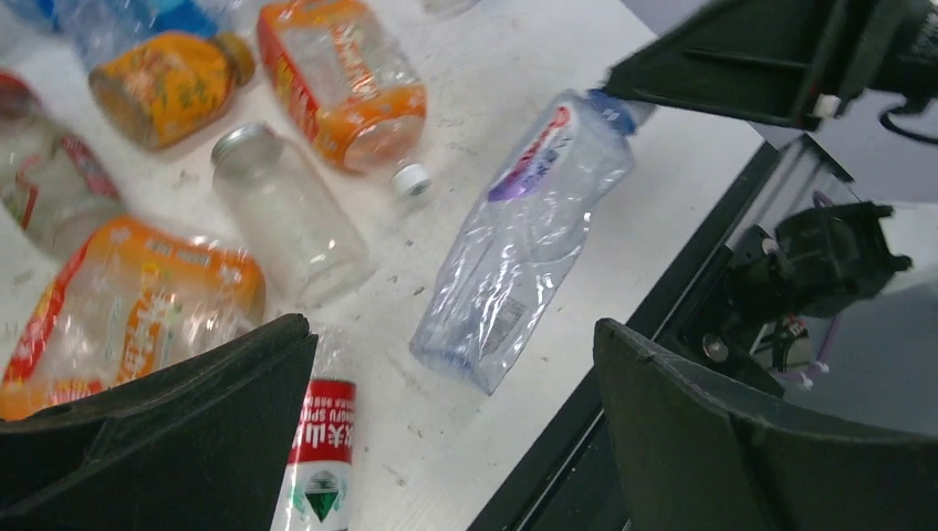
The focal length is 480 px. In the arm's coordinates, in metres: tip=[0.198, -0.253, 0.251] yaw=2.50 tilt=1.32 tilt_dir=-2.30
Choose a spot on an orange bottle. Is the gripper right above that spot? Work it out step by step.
Orange bottle: at (350, 89)
Where the gripper would land: (361, 417)
Offset right in the image ~ -0.042 m
Offset up in the image ~ 0.248 m
Image right, in the arm's axes = (cos(yaw), sin(yaw)) = (cos(2.50), sin(2.50)) = (-0.801, 0.598)
Image up, in the arm's axes = (-sin(yaw), cos(yaw)) = (-0.598, -0.801)
Move = offset right * image right + offset up * image up = -0.042 * (-0.801, 0.598) + 0.248 * (-0.598, -0.801) = (-0.115, -0.224) m
New position = tip + move = (0.198, -0.253) + (-0.115, -0.224) = (0.083, -0.477) m
Length of the move = sqrt((-0.115)**2 + (-0.224)**2) = 0.252 m
Lined up (within 0.02 m)? 0.252 >= 0.02, so no
